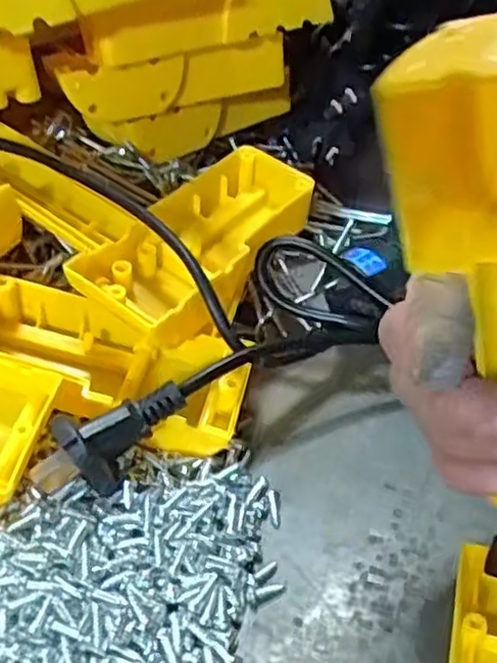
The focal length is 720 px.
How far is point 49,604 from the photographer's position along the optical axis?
0.233 meters

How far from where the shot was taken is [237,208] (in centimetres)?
34.6

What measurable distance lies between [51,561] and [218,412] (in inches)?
3.53

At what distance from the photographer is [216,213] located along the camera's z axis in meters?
0.345

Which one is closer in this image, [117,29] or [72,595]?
[72,595]

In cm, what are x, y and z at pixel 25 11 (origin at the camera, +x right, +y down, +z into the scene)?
(-8.8, -12.5, 29.1)

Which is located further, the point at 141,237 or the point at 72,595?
the point at 141,237

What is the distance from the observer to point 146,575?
0.804 ft

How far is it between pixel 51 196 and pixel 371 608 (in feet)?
0.728

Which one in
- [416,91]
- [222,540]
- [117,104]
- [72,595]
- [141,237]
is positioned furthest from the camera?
[117,104]

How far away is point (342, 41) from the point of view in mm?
409

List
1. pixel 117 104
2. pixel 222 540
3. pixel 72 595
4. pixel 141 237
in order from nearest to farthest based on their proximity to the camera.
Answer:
pixel 72 595
pixel 222 540
pixel 141 237
pixel 117 104

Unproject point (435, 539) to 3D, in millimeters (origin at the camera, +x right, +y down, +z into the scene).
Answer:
(68, 75, 259)

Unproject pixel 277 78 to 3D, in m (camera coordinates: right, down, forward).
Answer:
(0.015, -0.133, 0.384)

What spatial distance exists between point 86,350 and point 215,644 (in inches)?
5.30

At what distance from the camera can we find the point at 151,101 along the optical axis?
0.355 metres

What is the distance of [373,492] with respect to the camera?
279 mm

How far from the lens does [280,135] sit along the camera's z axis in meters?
0.473

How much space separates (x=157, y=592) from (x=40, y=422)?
73 millimetres

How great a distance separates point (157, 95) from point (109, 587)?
0.230 metres

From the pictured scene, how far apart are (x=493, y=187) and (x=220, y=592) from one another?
15.9 centimetres

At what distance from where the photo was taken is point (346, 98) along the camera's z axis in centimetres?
44.0
